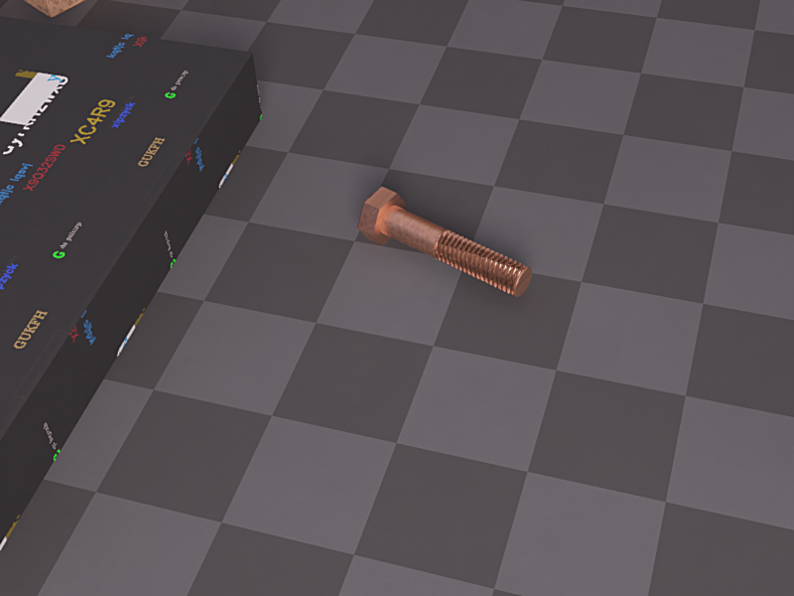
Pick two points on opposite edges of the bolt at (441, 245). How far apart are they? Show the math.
Physical size ≈ 4.7 cm
Edges: (362, 205), (526, 288)
Size in pixels = √((526 − 362)² + (288 − 205)²) = 184 px
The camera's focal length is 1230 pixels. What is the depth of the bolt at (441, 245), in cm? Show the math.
Depth = focal length × physical size / size in pixels = 1230 × 4.7 / 184 = 31.4 cm
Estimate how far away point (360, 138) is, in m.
0.34
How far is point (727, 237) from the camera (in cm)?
31.0
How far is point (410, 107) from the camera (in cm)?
35.3
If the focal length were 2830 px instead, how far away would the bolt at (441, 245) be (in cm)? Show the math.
Depth = focal length × physical size / size in pixels = 2830 × 4.7 / 184 = 72.3 cm
